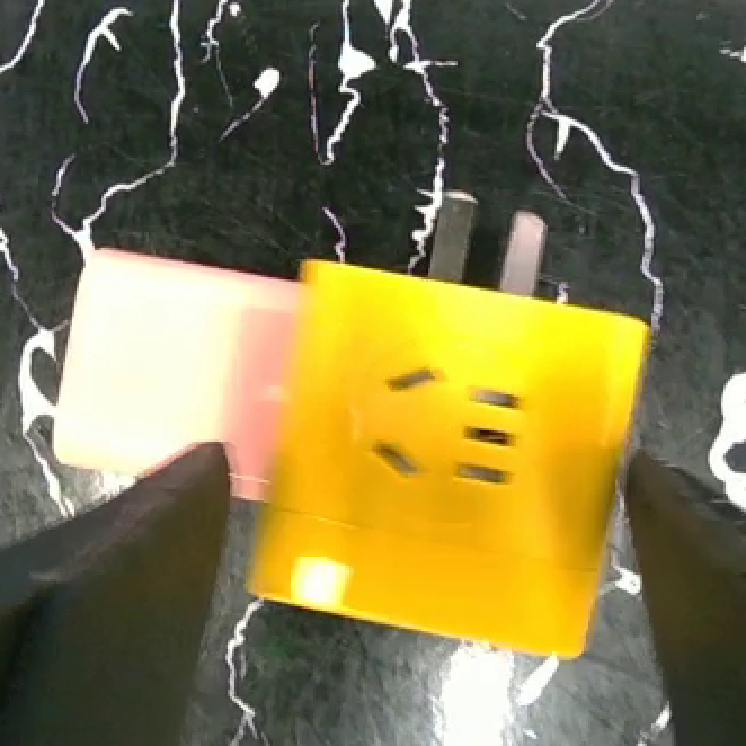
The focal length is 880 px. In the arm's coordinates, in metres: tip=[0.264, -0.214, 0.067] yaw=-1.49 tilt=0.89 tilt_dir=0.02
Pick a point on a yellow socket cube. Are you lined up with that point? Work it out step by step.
Yellow socket cube: pixel (458, 460)
Where the gripper would land if it went straight down: (426, 480)
Error right in the image ≈ 0.005 m
Error up in the image ≈ 0.004 m
Image right, in the arm's axes = (cos(yaw), sin(yaw)) = (cos(-1.49), sin(-1.49)) = (0.081, -0.997)
Image up, in the arm's axes = (-sin(yaw), cos(yaw)) = (0.997, 0.081)
Move = error right * image right + error up * image up = 0.005 * (0.081, -0.997) + 0.004 * (0.997, 0.081) = (0.004, -0.005) m
Goal = tip + move = (0.264, -0.214) + (0.004, -0.005) = (0.268, -0.219) m
Length of the move = sqrt(0.004^2 + (-0.005)^2) = 0.006 m
Lined up (within 0.02 m)? 0.006 < 0.02, so yes
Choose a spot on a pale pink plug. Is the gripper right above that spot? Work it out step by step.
Pale pink plug: pixel (165, 393)
Where the gripper would land if it went straight down: (426, 480)
Error right in the image ≈ -0.045 m
Error up in the image ≈ 0.014 m
Image right, in the arm's axes = (cos(yaw), sin(yaw)) = (cos(-1.49), sin(-1.49)) = (0.081, -0.997)
Image up, in the arm's axes = (-sin(yaw), cos(yaw)) = (0.997, 0.081)
Move = error right * image right + error up * image up = -0.045 * (0.081, -0.997) + 0.014 * (0.997, 0.081) = (0.010, 0.046) m
Goal = tip + move = (0.264, -0.214) + (0.010, 0.046) = (0.274, -0.168) m
Length of the move = sqrt(0.010^2 + 0.046^2) = 0.047 m
Lined up (within 0.02 m)? 0.047 >= 0.02, so no
